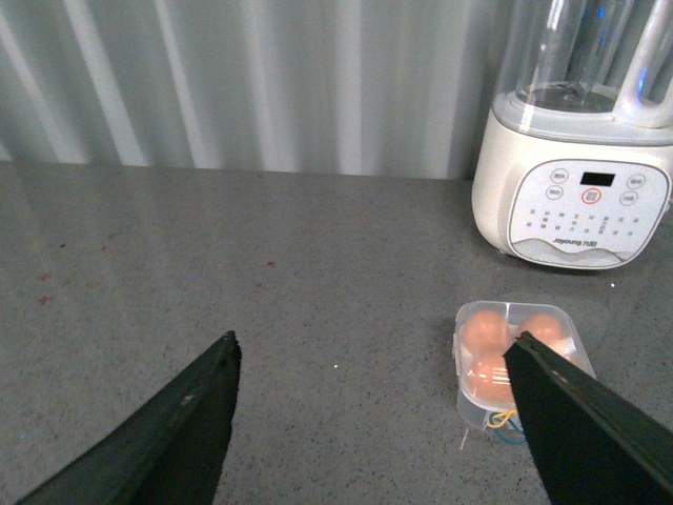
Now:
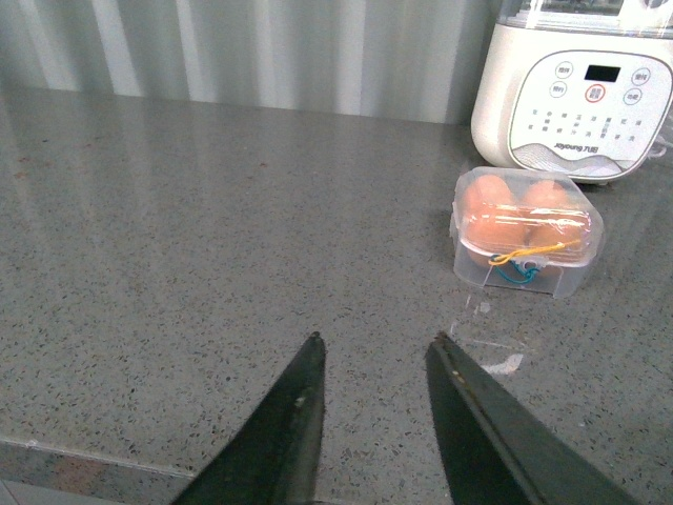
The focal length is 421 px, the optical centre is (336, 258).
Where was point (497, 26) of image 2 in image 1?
[493, 118]
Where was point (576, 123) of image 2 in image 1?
[574, 221]
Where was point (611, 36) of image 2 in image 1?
[605, 145]
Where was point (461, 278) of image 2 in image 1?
[463, 418]
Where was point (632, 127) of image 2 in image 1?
[630, 224]
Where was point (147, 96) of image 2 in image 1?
[153, 165]
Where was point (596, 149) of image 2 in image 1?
[595, 244]
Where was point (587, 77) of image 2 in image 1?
[582, 182]
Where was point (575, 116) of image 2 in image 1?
[573, 215]
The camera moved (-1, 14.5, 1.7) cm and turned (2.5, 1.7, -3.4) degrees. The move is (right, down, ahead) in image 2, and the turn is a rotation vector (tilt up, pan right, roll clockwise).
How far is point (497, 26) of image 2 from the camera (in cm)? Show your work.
Match in image 1: (493, 118)
Lens distortion: small
With the camera's turn undone = (493, 118) rotated by (-2.5, -1.7, 3.4) degrees = (484, 148)
Disparity in y = 148 − 26 = 122 px
Pixels from centre = 148 − 258 = -110 px
Depth = (focal length × move down − pixels from centre × move ahead) ÷ disparity = (421 × 14.5 − (-110) × 1.7) ÷ 122 = (6104.5 − (-187)) ÷ 122 = 6291.5 ÷ 122 = 51.6 cm
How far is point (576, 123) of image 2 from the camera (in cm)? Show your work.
Match in image 1: (574, 221)
Lens distortion: small
With the camera's turn undone = (574, 221) rotated by (-2.5, -1.7, 3.4) degrees = (558, 253)
Disparity in y = 253 − 123 = 130 px
Pixels from centre = 253 − 258 = -5 px
Depth = (focal length × move down − pixels from centre × move ahead) ÷ disparity = (421 × 14.5 − (-5) × 1.7) ÷ 130 = (6104.5 − (-8.5)) ÷ 130 = 6113 ÷ 130 = 47.0 cm
